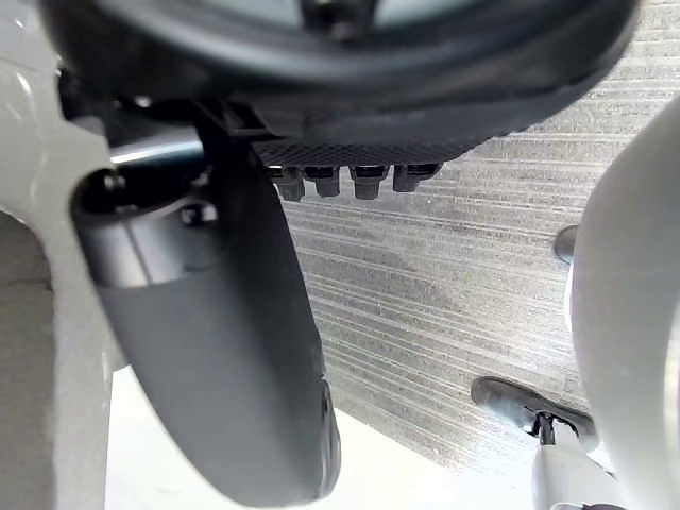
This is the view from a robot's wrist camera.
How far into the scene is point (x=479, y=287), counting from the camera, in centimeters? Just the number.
63.1

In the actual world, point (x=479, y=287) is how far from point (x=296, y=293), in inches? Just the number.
24.7

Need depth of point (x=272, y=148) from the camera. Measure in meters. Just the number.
0.071

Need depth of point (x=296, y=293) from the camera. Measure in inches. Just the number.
2.7

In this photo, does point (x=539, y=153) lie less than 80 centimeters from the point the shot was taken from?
Yes.

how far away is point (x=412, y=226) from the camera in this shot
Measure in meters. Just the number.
0.695

